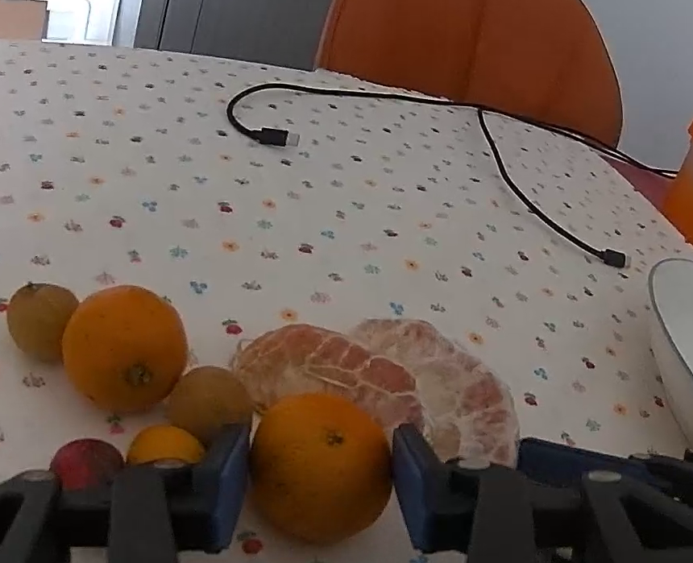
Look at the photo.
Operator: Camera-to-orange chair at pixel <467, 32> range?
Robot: By my estimate, the orange chair at pixel <467, 32> is 76.1cm from the camera.
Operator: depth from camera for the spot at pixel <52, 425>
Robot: The distance between the lens and the spot at pixel <52, 425> is 16.7cm.
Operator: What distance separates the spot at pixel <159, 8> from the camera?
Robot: The camera sees the spot at pixel <159, 8> at a depth of 148.3cm.
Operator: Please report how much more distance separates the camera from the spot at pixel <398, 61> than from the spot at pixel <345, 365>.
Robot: The depth gap between the spot at pixel <345, 365> and the farther spot at pixel <398, 61> is 50.3cm.
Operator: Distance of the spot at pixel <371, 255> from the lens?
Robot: In this image, the depth of the spot at pixel <371, 255> is roughly 30.0cm.
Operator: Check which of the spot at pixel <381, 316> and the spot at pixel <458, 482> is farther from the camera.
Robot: Of the spot at pixel <381, 316> and the spot at pixel <458, 482>, the one with the larger depth is the spot at pixel <381, 316>.
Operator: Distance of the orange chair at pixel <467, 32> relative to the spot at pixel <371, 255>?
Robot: A straight line from the spot at pixel <371, 255> to the orange chair at pixel <467, 32> would be 58.7cm long.
